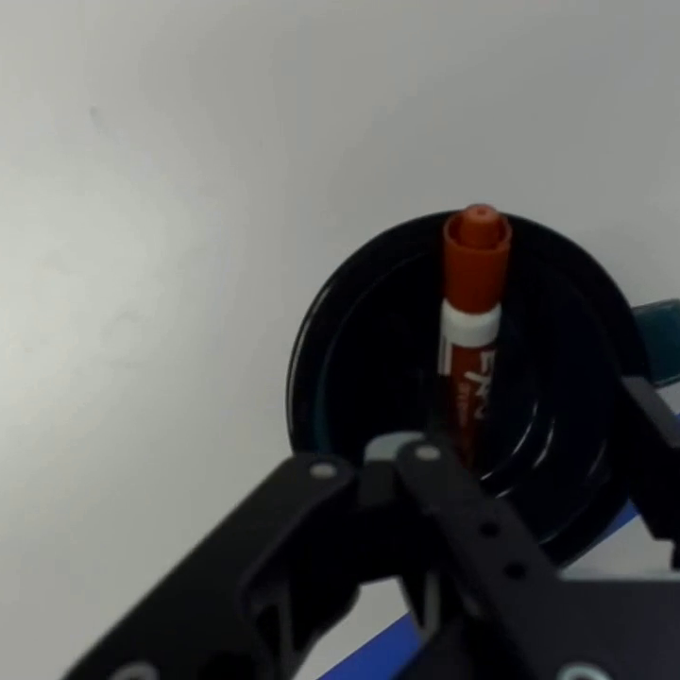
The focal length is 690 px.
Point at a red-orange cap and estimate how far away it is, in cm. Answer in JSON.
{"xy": [475, 228], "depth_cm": 17.8}
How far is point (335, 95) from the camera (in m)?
0.283
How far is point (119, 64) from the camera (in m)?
0.275
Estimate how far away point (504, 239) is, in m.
0.180
